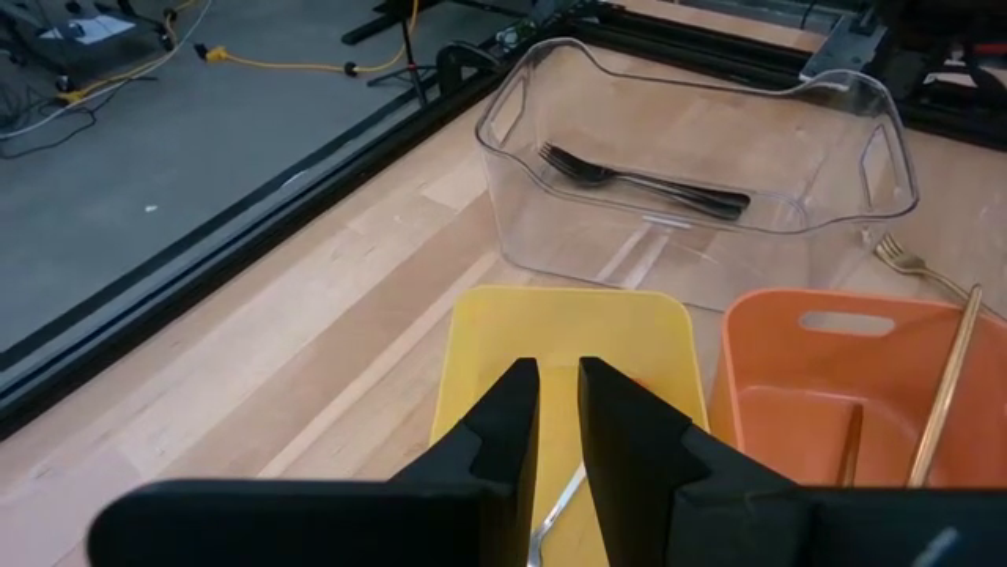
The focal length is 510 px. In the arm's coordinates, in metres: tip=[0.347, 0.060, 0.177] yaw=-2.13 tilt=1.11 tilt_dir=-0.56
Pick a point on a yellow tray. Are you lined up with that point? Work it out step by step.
Yellow tray: at (557, 325)
Where the gripper would land if lowered vertically: below the picture
Error right in the picture ≈ 0.017 m
Error up in the picture ≈ 0.129 m
Picture right, in the arm's axes = (cos(yaw), sin(yaw)) = (cos(-2.13), sin(-2.13)) = (-0.531, -0.848)
Picture up, in the arm's axes = (-sin(yaw), cos(yaw)) = (0.848, -0.531)
Move = error right × picture right + error up × picture up = 0.017 × (-0.531, -0.848) + 0.129 × (0.848, -0.531) = (0.100, -0.083) m
New position = tip + move = (0.347, 0.060) + (0.100, -0.083) = (0.447, -0.023) m
Distance to move = √(0.100² + (-0.083)²) = 0.130 m
Lined up (within 0.02 m)? 0.130 ≥ 0.02, so no
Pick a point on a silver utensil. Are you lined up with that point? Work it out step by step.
Silver utensil: at (543, 528)
Where the gripper would land if lowered vertically: below the picture
Error right in the picture ≈ 0.006 m
Error up in the picture ≈ 0.030 m
Picture right, in the arm's axes = (cos(yaw), sin(yaw)) = (cos(-2.13), sin(-2.13)) = (-0.531, -0.848)
Picture up, in the arm's axes = (-sin(yaw), cos(yaw)) = (0.848, -0.531)
Move = error right × picture right + error up × picture up = 0.006 × (-0.531, -0.848) + 0.030 × (0.848, -0.531) = (0.022, -0.021) m
New position = tip + move = (0.347, 0.060) + (0.022, -0.021) = (0.369, 0.039) m
Distance to move = √(0.022² + (-0.021)²) = 0.030 m
Lined up (within 0.02 m)? 0.030 ≥ 0.02, so no
